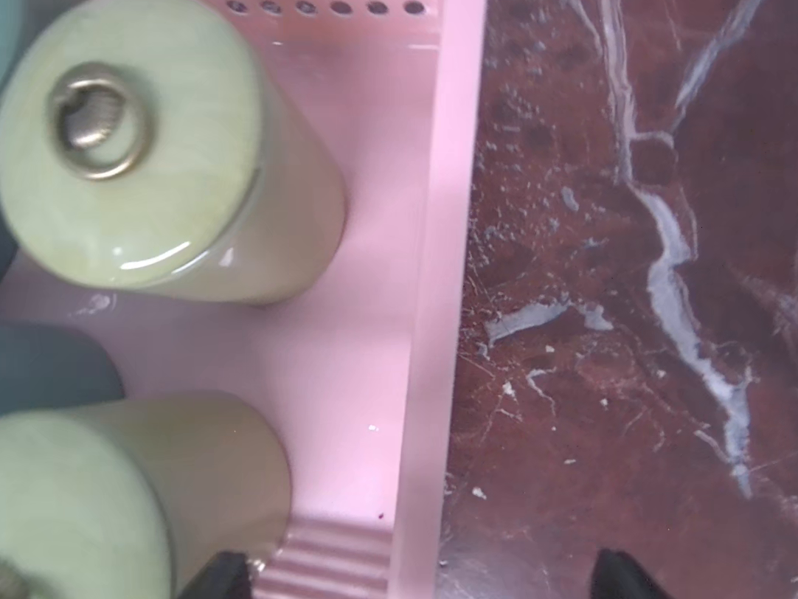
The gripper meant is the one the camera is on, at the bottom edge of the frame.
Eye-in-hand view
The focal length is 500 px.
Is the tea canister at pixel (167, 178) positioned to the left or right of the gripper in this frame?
left
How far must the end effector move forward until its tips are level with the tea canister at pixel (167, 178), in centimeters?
~6.0 cm
